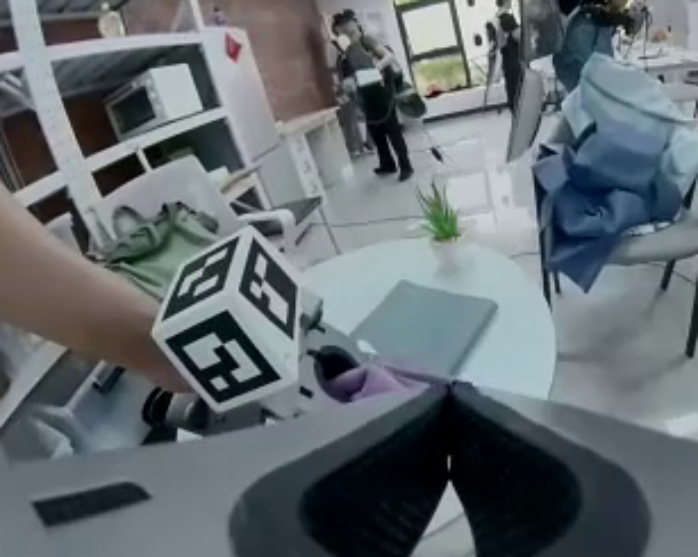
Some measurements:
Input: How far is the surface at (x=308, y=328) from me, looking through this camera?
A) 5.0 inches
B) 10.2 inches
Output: B
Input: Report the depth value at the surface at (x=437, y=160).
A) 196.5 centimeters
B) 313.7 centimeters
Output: B
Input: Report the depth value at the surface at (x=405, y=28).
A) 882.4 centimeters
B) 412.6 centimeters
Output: B
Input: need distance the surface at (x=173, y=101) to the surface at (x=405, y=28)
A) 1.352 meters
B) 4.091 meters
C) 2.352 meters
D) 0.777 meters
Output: B
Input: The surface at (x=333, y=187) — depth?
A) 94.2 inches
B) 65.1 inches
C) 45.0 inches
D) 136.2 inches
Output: D
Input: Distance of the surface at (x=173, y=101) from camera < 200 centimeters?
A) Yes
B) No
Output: A
